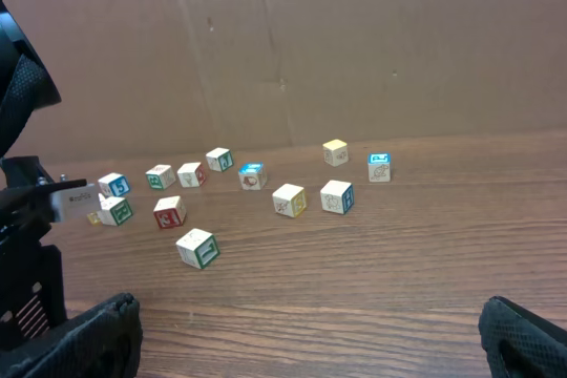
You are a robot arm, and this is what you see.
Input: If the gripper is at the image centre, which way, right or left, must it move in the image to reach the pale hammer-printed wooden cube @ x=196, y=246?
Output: Left
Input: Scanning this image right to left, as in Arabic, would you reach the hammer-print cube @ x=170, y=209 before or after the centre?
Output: After
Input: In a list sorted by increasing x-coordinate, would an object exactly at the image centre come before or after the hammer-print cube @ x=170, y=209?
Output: After
